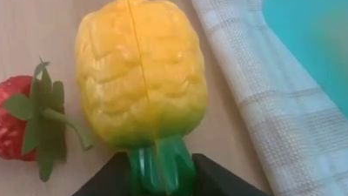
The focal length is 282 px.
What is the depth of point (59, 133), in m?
0.112
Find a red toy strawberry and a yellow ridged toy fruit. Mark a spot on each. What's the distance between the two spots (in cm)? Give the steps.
Red toy strawberry: at (13, 117), depth ≈ 9.6 cm
Yellow ridged toy fruit: at (138, 71), depth ≈ 9.0 cm
Gap across the image ≈ 4.5 cm
Depth gap = 9.6 - 9.0 = 0.6 cm
Distance = √(gap across the image² + depth gap²) = √(4.5² + 0.6²) = 4.5 cm
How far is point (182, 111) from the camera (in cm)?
9.1
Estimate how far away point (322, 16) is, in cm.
11.2
